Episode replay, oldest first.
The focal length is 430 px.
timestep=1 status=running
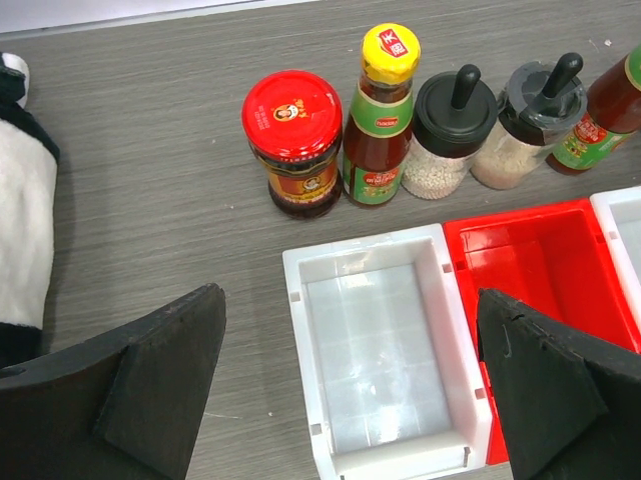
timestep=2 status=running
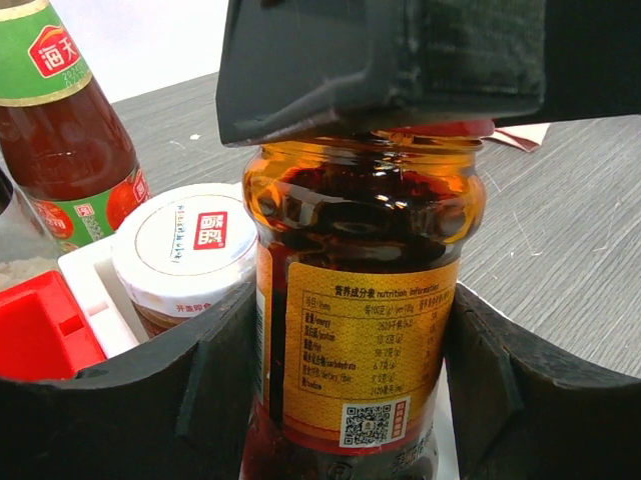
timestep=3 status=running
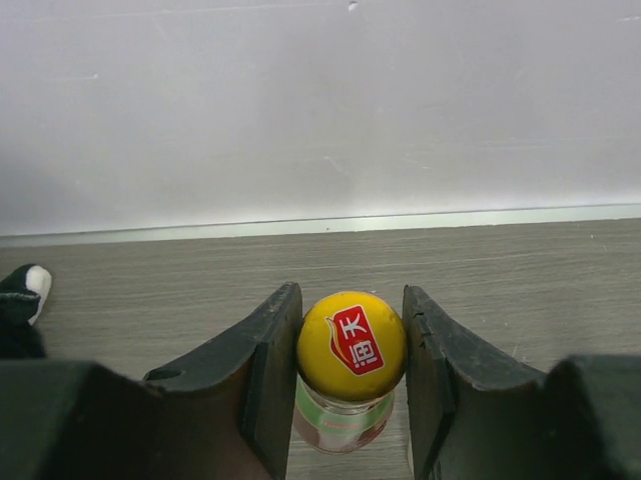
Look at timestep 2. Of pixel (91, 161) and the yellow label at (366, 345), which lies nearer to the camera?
The yellow label at (366, 345).
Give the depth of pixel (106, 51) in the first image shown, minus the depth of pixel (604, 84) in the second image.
0.369 meters.
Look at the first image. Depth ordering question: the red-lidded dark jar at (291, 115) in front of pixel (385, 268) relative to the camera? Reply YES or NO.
YES.
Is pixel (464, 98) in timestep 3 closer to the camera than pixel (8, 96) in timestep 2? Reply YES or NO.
NO.
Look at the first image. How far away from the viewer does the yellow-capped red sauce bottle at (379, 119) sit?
0.272 meters.
